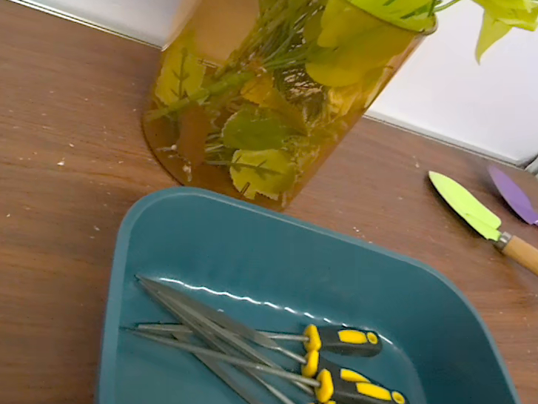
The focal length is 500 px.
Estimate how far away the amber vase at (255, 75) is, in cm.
34.6
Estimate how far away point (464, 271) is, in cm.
49.5
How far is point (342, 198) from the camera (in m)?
0.467
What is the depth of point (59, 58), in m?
0.388
